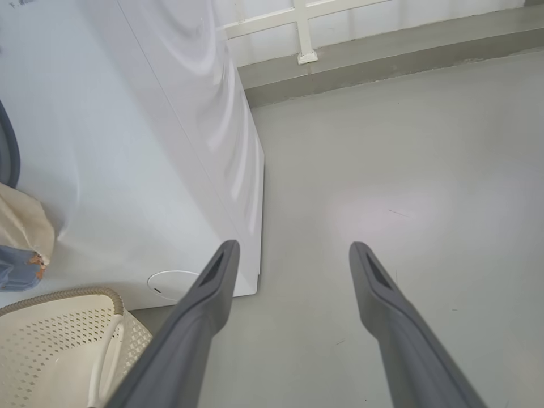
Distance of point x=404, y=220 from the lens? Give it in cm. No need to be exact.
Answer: approximately 49 centimeters
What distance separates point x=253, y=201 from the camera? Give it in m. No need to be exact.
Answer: approximately 0.54 meters
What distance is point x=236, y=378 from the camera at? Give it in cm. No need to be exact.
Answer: approximately 38 centimeters
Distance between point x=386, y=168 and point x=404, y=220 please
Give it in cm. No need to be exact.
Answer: approximately 16 centimeters
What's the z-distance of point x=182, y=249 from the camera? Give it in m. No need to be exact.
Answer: approximately 0.36 meters
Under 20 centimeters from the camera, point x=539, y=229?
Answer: no
